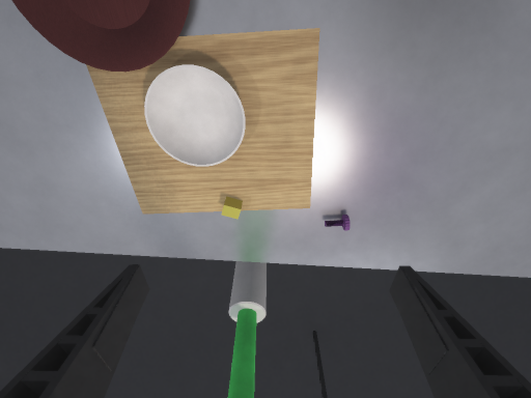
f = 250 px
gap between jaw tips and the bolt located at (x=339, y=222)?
My estimate: 383 mm.
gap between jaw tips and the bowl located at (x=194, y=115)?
My estimate: 332 mm.
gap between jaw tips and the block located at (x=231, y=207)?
My estimate: 337 mm.
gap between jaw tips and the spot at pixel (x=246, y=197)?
My estimate: 357 mm.
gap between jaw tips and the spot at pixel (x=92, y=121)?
My estimate: 415 mm.
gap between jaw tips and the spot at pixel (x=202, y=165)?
My estimate: 313 mm.
